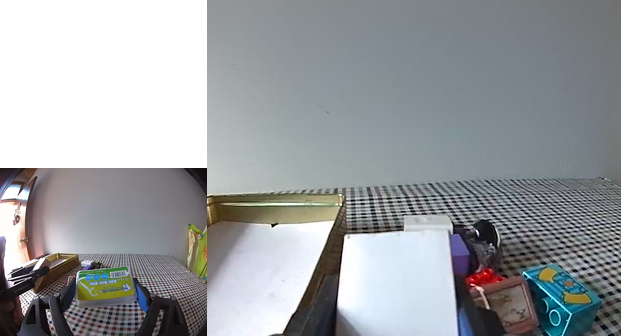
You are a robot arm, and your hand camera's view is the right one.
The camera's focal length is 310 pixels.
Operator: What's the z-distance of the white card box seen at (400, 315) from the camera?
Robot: Its depth is about 3.7 inches.
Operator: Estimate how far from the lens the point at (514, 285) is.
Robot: It's roughly 8.6 inches from the lens.
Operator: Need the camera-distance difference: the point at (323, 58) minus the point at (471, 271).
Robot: Roughly 8.2 inches farther from the camera.
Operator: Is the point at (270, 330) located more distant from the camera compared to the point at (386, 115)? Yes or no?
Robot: no
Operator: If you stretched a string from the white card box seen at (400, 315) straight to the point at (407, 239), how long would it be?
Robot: 1.2 inches
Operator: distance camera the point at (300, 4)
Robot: About 17.0 inches.
